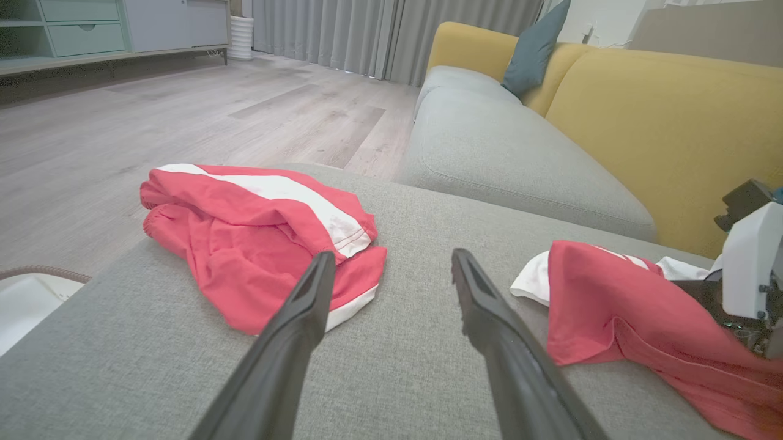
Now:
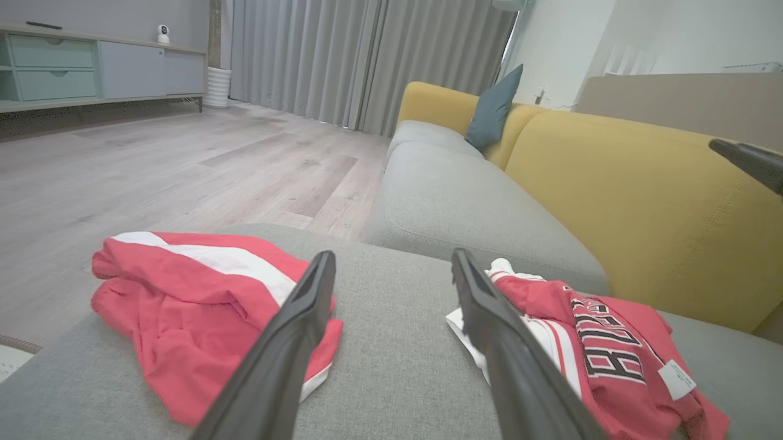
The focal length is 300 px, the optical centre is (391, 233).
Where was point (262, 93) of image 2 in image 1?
[286, 43]
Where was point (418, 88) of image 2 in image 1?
[451, 29]
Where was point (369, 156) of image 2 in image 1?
[398, 106]
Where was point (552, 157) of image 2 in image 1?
[601, 100]
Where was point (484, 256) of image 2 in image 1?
[524, 201]
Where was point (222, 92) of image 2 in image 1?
[246, 43]
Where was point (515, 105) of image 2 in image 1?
[559, 44]
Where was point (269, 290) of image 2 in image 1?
[315, 212]
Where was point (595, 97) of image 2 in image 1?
[654, 32]
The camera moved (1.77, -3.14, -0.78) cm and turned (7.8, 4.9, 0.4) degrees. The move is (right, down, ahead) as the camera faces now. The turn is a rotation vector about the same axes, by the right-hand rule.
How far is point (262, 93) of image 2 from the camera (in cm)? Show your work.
In image 1: (286, 43)
Lens distortion: small
With the camera's turn undone = (286, 43) rotated by (-7.8, -4.9, -0.4) degrees = (264, 92)
Disparity in x = 264 - 262 = 2 px, too small to triangulate
Depth ≈ 349.4 cm
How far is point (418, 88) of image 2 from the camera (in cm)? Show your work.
In image 1: (451, 29)
Lens distortion: small
With the camera's turn undone = (451, 29) rotated by (-7.8, -4.9, -0.4) degrees = (420, 86)
Disparity in x = 420 - 418 = 2 px, too small to triangulate
Depth ≈ 267.7 cm
